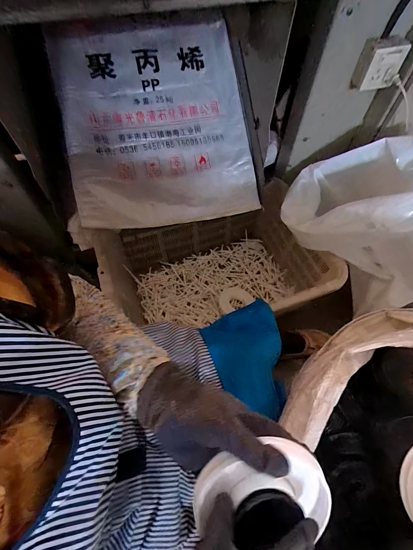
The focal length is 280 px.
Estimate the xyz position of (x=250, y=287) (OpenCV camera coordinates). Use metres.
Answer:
(0.157, 0.045, 0.997)

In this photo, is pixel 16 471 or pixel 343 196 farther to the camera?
pixel 343 196

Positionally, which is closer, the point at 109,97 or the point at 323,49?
the point at 323,49

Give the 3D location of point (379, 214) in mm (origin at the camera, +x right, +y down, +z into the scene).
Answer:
(384, -134, 615)

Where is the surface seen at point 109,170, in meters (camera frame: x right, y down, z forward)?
(-0.283, -0.305, 0.811)

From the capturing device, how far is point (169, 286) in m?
0.993

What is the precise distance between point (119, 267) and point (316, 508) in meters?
0.835

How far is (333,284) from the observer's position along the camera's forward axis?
71.7 centimetres

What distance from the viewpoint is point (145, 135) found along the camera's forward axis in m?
0.798

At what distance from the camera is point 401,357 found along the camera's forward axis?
0.404 meters

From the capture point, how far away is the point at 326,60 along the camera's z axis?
2.050 ft

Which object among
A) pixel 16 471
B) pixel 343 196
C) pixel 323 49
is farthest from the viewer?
pixel 343 196

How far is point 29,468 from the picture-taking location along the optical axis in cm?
21.4

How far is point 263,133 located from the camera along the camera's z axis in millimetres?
813

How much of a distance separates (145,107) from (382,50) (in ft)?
1.965

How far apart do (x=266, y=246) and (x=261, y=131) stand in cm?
39.8

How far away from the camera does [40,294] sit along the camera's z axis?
0.876 feet

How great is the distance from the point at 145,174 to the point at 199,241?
296 mm

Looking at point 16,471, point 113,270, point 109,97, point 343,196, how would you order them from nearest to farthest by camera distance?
point 16,471
point 109,97
point 343,196
point 113,270

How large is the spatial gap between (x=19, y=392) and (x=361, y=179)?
2.885 ft

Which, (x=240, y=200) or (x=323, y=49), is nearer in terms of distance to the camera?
(x=323, y=49)

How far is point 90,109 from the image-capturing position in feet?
2.660

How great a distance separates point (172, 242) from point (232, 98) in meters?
0.461
